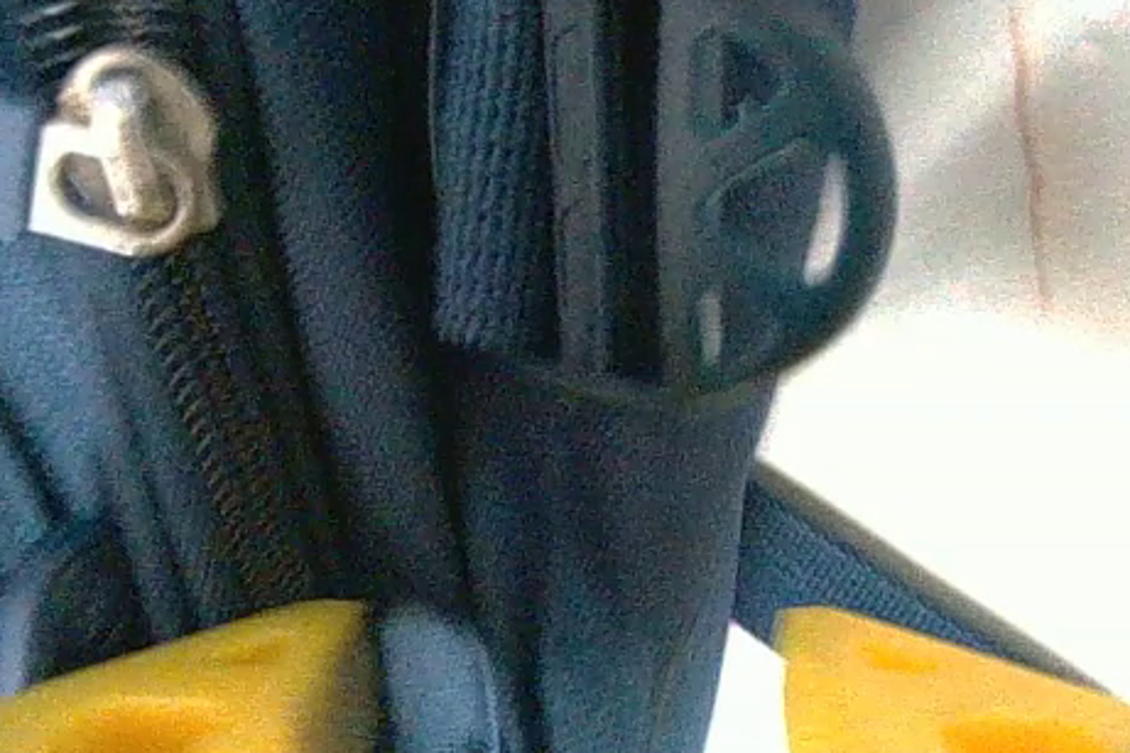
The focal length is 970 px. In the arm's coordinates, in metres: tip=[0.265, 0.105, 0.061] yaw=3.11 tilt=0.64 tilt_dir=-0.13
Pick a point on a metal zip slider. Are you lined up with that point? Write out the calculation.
Metal zip slider: at (126, 155)
Where the gripper would land if lowered vertically: (596, 625)
Offset right in the image ≈ -0.028 m
Offset up in the image ≈ 0.049 m
Image right, in the arm's axes = (cos(yaw), sin(yaw)) = (cos(3.11), sin(3.11)) = (-1.000, 0.032)
Image up, in the arm's axes = (-sin(yaw), cos(yaw)) = (-0.032, -1.000)
Move = offset right * image right + offset up * image up = -0.028 * (-1.000, 0.032) + 0.049 * (-0.032, -1.000) = (0.026, -0.050) m
Target = tip + move = (0.265, 0.105) + (0.026, -0.050) = (0.291, 0.055) m
Length of the move = sqrt(0.026^2 + (-0.050)^2) = 0.056 m
Lined up (within 0.02 m)? 0.056 >= 0.02, so no
